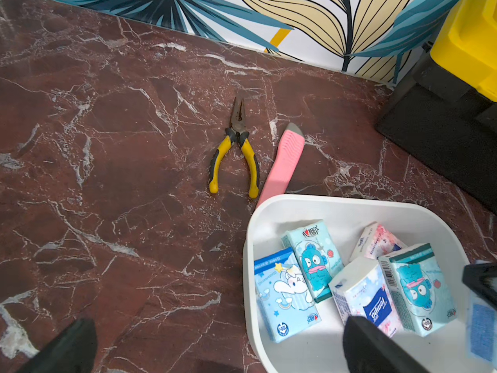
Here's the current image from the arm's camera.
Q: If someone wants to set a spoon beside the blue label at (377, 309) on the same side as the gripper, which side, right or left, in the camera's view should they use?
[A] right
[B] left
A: B
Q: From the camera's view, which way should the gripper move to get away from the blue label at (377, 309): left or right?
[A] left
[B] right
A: A
